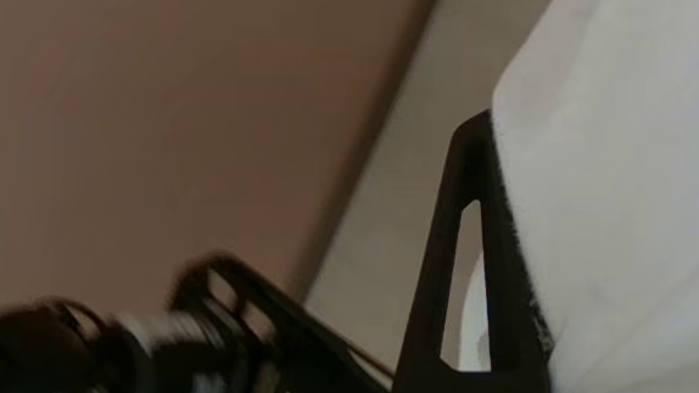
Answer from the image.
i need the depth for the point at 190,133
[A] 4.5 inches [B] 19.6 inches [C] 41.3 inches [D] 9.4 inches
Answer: C
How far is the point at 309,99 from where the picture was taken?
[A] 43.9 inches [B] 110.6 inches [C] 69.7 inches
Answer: A
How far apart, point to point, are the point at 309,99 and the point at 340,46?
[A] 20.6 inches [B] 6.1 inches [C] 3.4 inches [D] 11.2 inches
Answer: C
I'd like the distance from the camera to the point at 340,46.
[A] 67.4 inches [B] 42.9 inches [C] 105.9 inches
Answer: B
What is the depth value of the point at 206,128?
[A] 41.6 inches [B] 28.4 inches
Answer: A
